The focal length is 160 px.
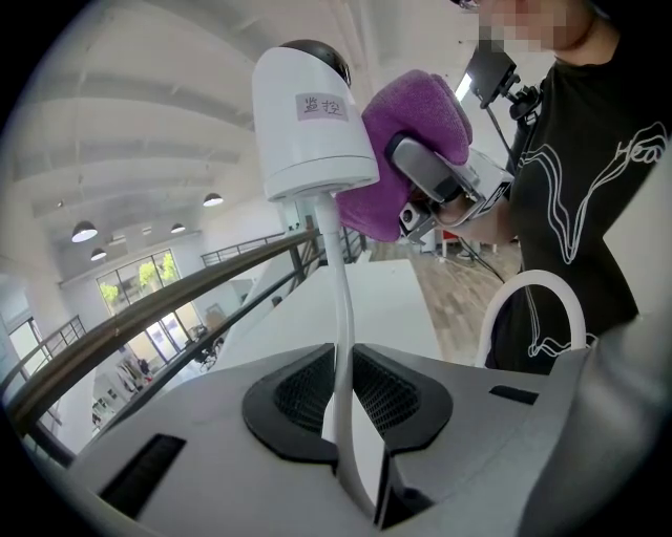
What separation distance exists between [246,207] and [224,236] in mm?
1814

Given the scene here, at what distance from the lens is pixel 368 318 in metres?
0.533

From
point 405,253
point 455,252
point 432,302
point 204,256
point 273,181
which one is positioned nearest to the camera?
point 273,181

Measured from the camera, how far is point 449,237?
282.2 cm

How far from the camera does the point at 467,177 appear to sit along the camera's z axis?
0.130 m

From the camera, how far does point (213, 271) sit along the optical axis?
1.718 ft

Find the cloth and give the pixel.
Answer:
(422, 108)

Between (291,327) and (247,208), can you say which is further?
(247,208)

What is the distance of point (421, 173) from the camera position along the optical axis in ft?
0.365

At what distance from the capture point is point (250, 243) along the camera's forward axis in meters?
5.540

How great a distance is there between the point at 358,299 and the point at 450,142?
0.624m

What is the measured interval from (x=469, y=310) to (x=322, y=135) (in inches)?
84.57

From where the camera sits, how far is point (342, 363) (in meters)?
0.102

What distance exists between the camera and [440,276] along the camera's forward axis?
7.803ft

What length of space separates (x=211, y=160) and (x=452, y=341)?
21.827 feet

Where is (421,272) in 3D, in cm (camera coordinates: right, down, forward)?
(144.8, 11.1, 267.7)

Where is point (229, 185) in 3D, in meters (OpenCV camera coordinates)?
(-4.010, -2.922, 4.666)

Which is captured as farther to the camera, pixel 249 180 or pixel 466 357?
pixel 249 180
